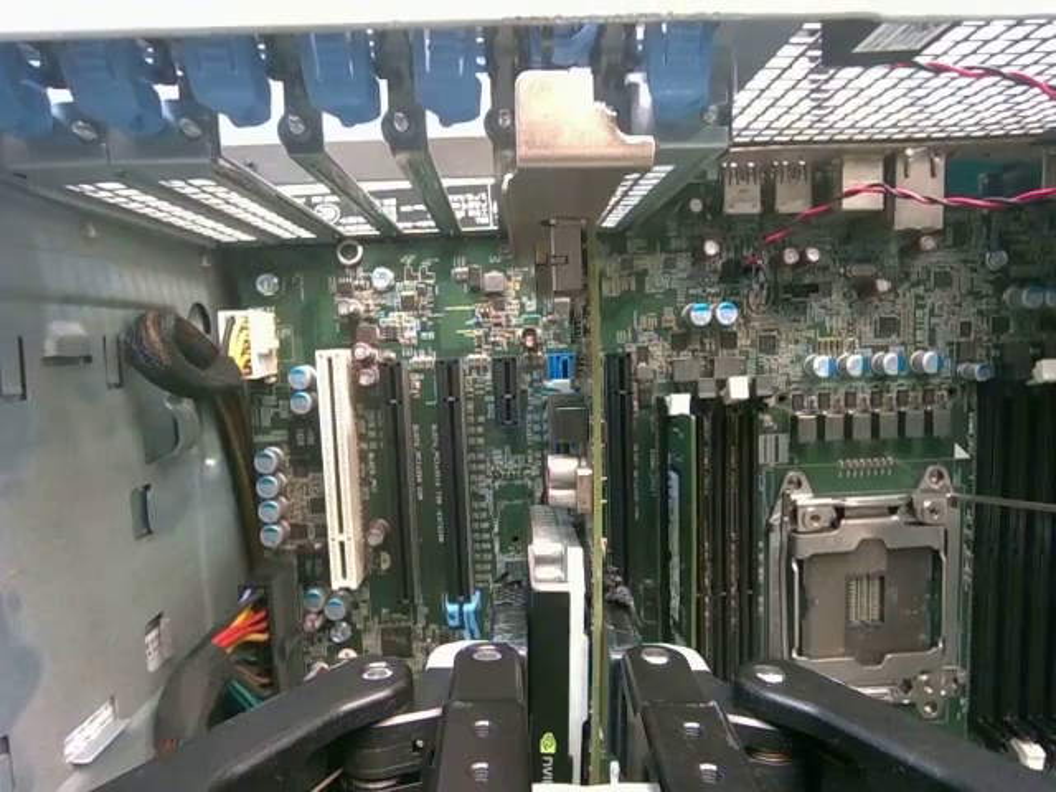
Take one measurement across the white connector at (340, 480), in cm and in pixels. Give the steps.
Physical size ≈ 8.4 cm
Endpoints: (333, 351), (347, 588)
Size in pixels = sqrt((347 - 333)^2 + (588 - 351)^2) = 237 px
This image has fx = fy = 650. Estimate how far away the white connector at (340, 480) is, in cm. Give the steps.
Depth = focal length * physical size / size in pixels = 650 * 8.4 / 237 = 23.0 cm
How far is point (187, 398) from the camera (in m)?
0.198
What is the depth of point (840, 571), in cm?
24.8
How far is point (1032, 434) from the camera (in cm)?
24.5
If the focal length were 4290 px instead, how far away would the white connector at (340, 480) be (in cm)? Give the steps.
Depth = focal length * physical size / size in pixels = 4290 * 8.4 / 237 = 152.1 cm
